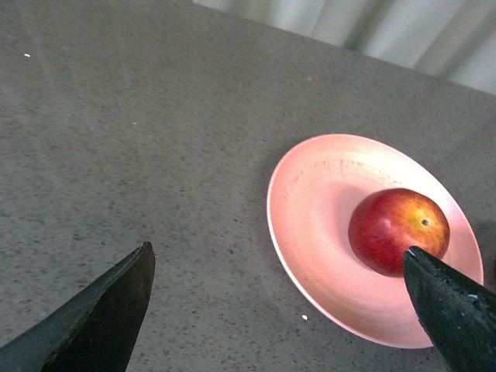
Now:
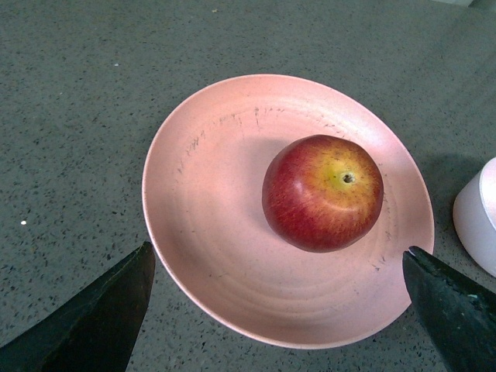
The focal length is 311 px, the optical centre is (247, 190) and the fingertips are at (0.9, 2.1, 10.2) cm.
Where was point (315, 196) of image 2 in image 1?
[402, 230]
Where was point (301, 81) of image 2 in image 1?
[379, 145]
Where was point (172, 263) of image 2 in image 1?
[285, 262]
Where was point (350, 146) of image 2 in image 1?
[427, 199]
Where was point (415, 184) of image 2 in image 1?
[468, 239]
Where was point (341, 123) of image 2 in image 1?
[407, 182]
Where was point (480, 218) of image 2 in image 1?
out of view
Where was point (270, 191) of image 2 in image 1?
[362, 223]
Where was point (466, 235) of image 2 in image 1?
out of view
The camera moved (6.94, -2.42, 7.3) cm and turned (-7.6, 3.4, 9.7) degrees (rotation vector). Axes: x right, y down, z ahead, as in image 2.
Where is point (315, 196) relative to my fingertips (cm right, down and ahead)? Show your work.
Match in image 1: (402, 230)
Lens distortion: small
Without the rotation = (402, 230) rotated by (7.6, -3.4, -9.7) degrees = (380, 164)
Shift in x = 380 − 315 = 65 px
Pixels from centre = 380 − 247 = 133 px
Depth = (focal length × move right − pixels from centre × move ahead) ÷ shift = (311 × 6.94 − 133 × 7.3) ÷ 65 = (2158.34 − 970.9) ÷ 65 = 1187.44 ÷ 65 = 18.3 cm
Right of the camera = (x − centre x) × depth ÷ focal length = (315 − 247) × 18.3 ÷ 311 = 4.0 cm
Down from the camera = (y − centre y) × depth ÷ focal length = (196 − 190) × 18.3 ÷ 311 = 0.4 cm
From the fingertips = (right, down, depth) − fingertips = (4.0, 0.4, 18.3) − (0.9, 2.1, 10.2) = (3.1, -1.7, 8.1) cm
Between the fingers? no
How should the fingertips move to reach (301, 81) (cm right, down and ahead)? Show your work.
Match in image 1: (379, 145)
Lens distortion: small
Without the rotation = (379, 145) rotated by (7.6, -3.4, -9.7) degrees = (349, 83)
Shift in x = 349 − 301 = 48 px
Pixels from centre = 349 − 247 = 102 px
Depth = (focal length × move right − pixels from centre × move ahead) ÷ shift = (311 × 6.94 − 102 × 7.3) ÷ 48 = (2158.34 − 744.6) ÷ 48 = 1413.74 ÷ 48 = 29.5 cm
Right of the camera = (x − centre x) × depth ÷ focal length = (301 − 247) × 29.5 ÷ 311 = 5.1 cm
Down from the camera = (y − centre y) × depth ÷ focal length = (81 − 190) × 29.5 ÷ 311 = -10.3 cm
From the fingertips = (right, down, depth) − fingertips = (5.1, -10.3, 29.5) − (0.9, 2.1, 10.2) = (4.2, -12.4, 19.3) cm
Between the fingers? no
